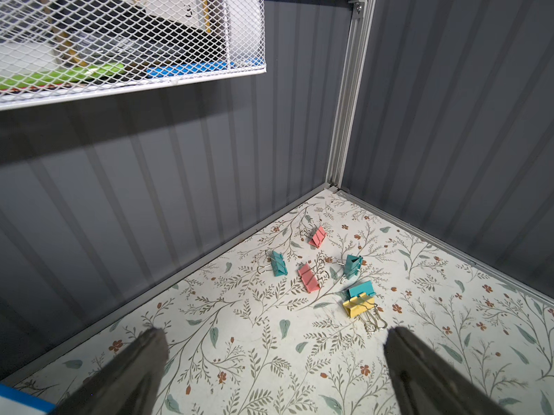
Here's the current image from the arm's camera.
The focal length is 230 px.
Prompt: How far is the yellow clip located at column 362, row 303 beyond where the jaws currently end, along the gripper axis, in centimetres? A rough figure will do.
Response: 23 centimetres

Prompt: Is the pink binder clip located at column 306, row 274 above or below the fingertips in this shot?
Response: Above

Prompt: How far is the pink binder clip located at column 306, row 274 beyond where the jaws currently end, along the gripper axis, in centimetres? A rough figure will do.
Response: 30 centimetres

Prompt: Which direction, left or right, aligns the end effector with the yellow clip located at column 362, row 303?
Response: Right

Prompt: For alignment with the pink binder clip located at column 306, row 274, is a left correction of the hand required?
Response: No

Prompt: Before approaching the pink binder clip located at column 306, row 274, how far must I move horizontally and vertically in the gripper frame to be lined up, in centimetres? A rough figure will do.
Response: Right 7 centimetres, then down 24 centimetres

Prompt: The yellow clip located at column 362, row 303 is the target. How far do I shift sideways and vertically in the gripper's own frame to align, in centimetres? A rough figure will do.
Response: Right 15 centimetres, then down 24 centimetres

